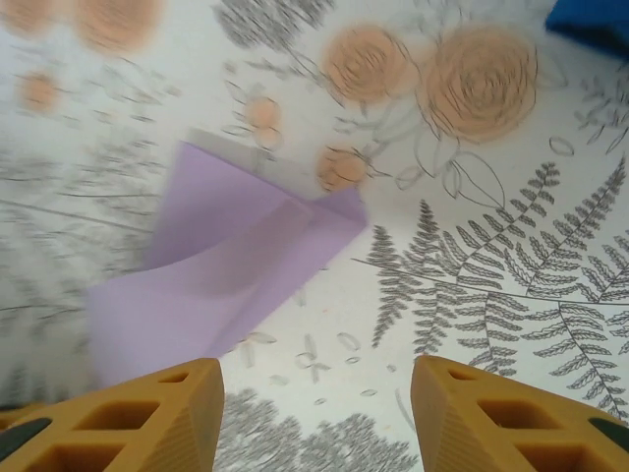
1. What's the camera's distance to point <294, 109> in mm? Answer in JSON.
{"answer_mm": 149}
2. I'm checking: point <460, 40> further than 80 mm from the camera? Answer in JSON.
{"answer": true}
3. From the camera, how far is point <54, 376> in mm? Answer in JSON.
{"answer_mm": 190}
4. Camera-wise, point <602, 457> or point <254, 183>, which is closer? Answer in JSON.
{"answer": "point <602, 457>"}
5. How far from the camera would you say point <605, 70> is in mm? Answer in JSON.
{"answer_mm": 128}
